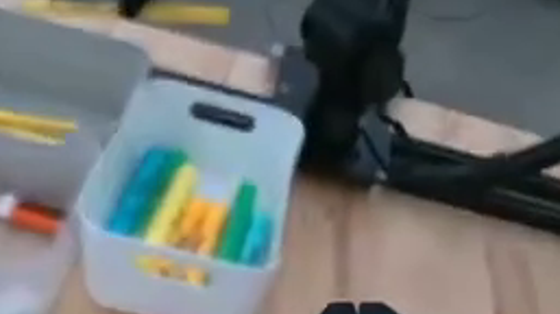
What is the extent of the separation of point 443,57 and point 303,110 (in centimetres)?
233.3

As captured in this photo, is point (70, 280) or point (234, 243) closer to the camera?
point (70, 280)

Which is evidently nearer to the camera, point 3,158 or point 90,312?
point 90,312

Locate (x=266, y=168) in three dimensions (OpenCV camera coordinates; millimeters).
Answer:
(-11, 11, 616)

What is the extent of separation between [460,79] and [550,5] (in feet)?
4.013

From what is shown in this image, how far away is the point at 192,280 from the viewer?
465mm

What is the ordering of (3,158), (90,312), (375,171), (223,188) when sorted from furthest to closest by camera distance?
(375,171) > (223,188) > (3,158) > (90,312)

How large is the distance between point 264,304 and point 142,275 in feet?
0.365

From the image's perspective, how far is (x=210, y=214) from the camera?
575 millimetres

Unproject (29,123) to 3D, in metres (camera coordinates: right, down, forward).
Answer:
(-0.210, -0.027, 0.602)

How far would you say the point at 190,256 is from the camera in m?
0.451

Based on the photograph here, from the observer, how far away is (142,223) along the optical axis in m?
0.543

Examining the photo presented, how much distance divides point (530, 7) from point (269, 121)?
330.0 centimetres

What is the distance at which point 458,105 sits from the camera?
260.9 centimetres

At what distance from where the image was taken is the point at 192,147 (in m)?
0.624

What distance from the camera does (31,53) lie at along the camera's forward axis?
25.29 inches

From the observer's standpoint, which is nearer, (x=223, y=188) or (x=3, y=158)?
(x=3, y=158)

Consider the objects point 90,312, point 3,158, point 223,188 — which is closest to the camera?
point 90,312

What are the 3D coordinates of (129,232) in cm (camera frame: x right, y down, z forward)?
(-11.3, 5.8, 53.4)

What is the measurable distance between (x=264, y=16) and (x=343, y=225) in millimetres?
2261

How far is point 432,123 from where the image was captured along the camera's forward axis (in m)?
0.804

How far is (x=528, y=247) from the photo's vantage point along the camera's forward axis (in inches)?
26.48

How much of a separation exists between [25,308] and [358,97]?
1.103ft
